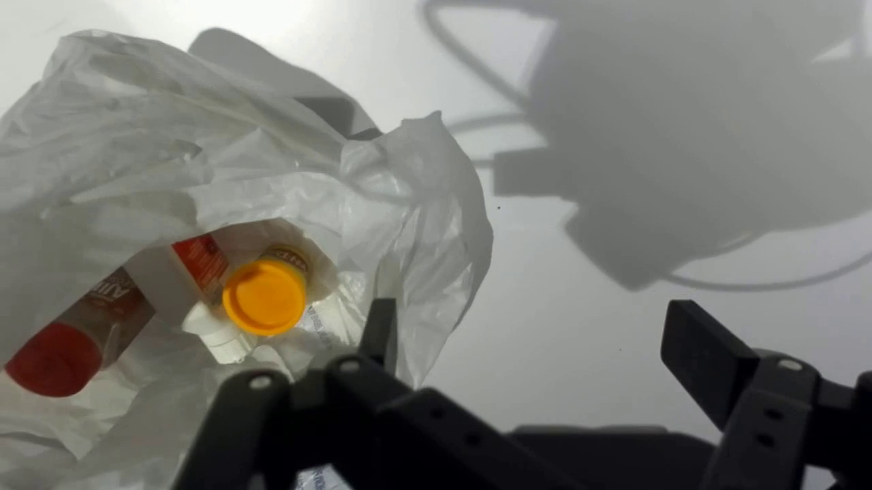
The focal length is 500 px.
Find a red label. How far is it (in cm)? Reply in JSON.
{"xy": [203, 260], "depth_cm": 32.4}
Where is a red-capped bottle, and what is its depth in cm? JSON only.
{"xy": [92, 333], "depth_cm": 28.2}
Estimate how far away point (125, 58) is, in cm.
25.5
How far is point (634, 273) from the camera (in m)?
0.40
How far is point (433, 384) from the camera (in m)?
0.45
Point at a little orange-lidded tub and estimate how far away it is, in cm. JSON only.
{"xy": [266, 294], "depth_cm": 31.7}
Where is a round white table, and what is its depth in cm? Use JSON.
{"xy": [558, 327], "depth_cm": 42.0}
